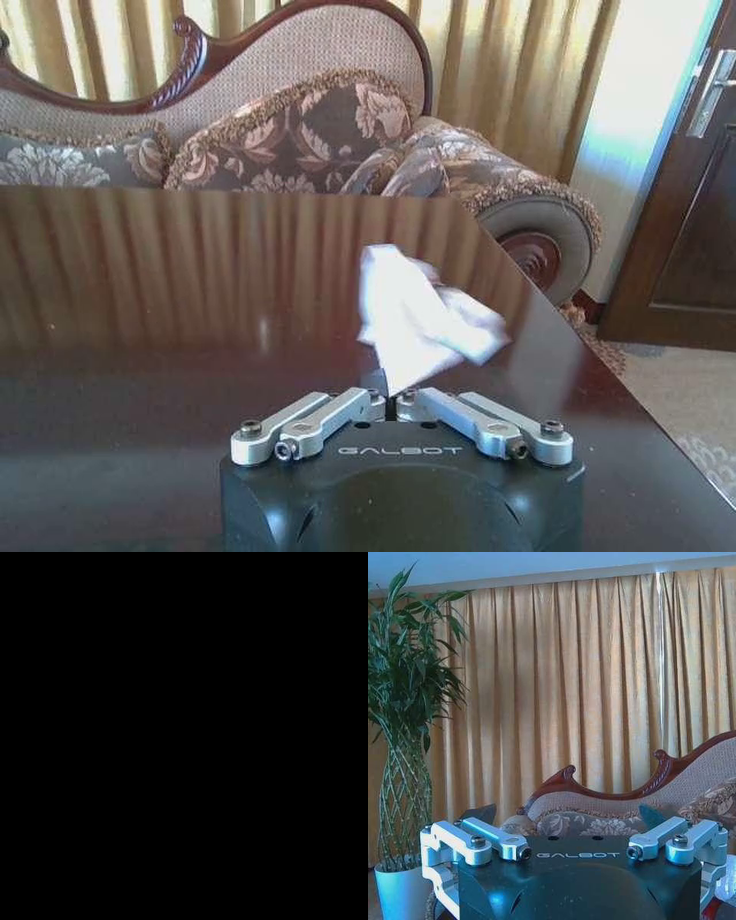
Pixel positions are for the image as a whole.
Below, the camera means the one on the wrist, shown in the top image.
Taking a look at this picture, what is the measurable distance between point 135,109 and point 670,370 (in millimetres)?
2014

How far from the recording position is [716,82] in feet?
4.188

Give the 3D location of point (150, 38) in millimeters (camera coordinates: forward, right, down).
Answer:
(1835, -876, -990)

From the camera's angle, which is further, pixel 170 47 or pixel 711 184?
pixel 170 47

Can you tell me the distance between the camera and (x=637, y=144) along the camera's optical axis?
1553 mm

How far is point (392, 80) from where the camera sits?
4.391 ft

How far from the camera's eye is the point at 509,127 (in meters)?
2.198

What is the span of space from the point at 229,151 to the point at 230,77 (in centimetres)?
32.6

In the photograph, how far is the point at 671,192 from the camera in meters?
1.438

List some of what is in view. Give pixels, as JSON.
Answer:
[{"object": "crumpled white scrap", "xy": [421, 322]}, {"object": "dark tabletop", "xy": [174, 345]}]

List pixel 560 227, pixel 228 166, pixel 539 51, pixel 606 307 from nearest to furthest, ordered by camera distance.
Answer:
pixel 560 227 < pixel 228 166 < pixel 606 307 < pixel 539 51

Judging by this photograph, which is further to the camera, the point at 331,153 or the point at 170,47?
the point at 170,47

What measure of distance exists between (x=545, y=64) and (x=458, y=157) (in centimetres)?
141.3

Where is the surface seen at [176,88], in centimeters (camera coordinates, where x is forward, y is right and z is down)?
(146.4, -61.0, -62.6)

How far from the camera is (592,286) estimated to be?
177.4cm

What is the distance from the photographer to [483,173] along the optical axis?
94.4 centimetres

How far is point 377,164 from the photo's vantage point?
3.573ft

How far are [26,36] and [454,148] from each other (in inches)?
70.58
